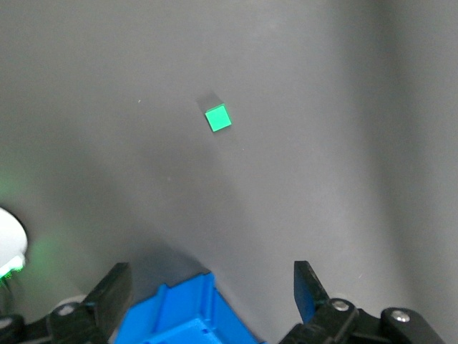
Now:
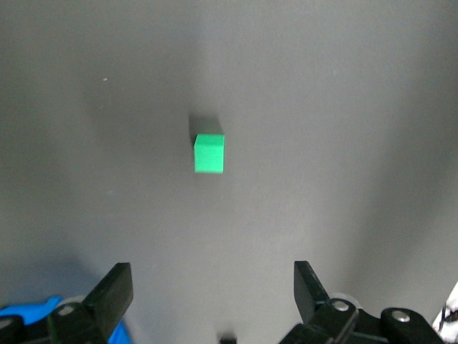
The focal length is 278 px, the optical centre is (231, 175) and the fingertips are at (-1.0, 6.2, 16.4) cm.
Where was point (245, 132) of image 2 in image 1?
[236, 95]
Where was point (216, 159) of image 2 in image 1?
[223, 117]
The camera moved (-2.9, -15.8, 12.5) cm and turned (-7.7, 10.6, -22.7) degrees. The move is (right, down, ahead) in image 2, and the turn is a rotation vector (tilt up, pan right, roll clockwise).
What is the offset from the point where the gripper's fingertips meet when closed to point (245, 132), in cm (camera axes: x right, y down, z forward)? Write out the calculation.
Match in image 1: (236, 95)
Lens distortion: small
Corrected for the turn = (236, 95) rotated by (7.7, -10.6, 22.7) degrees = (224, 52)
Disparity in y = 52 - 132 = -80 px
Pixels from centre = 52 - 175 = -123 px
Depth = (focal length * move down - pixels from centre * move ahead) / disparity = (278 * (-15.8) - (-123) * 12.5) / (-80) = (-4392.4 - (-1537.5)) / (-80) = -2854.9 / (-80) = 35.7 cm
Right of the camera: about 1.9 cm
Down from the camera: about -5.4 cm
From the fingertips = (right, down, depth) - fingertips = (1.9, -5.4, 35.7) - (-1.0, 6.2, 16.4) = (2.9, -11.6, 19.3) cm
Between the fingers? no
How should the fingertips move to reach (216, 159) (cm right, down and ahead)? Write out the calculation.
Match in image 1: (223, 117)
Lens distortion: small
Corrected for the turn = (223, 117) rotated by (7.7, -10.6, 22.7) degrees = (203, 67)
Disparity in y = 67 - 159 = -92 px
Pixels from centre = 67 - 175 = -108 px
Depth = (focal length * move down - pixels from centre * move ahead) / disparity = (278 * (-15.8) - (-108) * 12.5) / (-92) = (-4392.4 - (-1350)) / (-92) = -3042.4 / (-92) = 33.1 cm
Right of the camera = (x - centre x) * depth / focal length = (216 - 231) * 33.1 / 278 = -1.8 cm
Down from the camera = (y - centre y) * depth / focal length = (159 - 175) * 33.1 / 278 = -1.9 cm
From the fingertips = (right, down, depth) - fingertips = (-1.8, -1.9, 33.1) - (-1.0, 6.2, 16.4) = (-0.8, -8.1, 16.7) cm
Between the fingers? no
